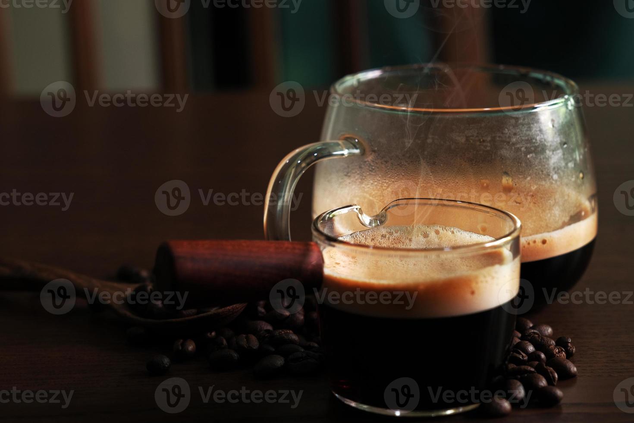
The distance separating the espresso in glass at pixel (418, 306) and the glass rim at pixel (475, 67) is roughly 162 mm.
The distance separating the spot at pixel (575, 150) and the spot at pixel (498, 191) is roughly 40 mm.
The distance separating the spot at pixel (461, 118) and the glass coffee cup at pixel (459, 155) is roughly 13 mm.
The camera depth at the glass rim at pixel (475, 67) is 511 mm.
By my estimate, the glass coffee cup at pixel (459, 155) is 442 mm from the camera.
The z-distance from the camera to the espresso in glass at pixel (418, 306) is 382 mm.
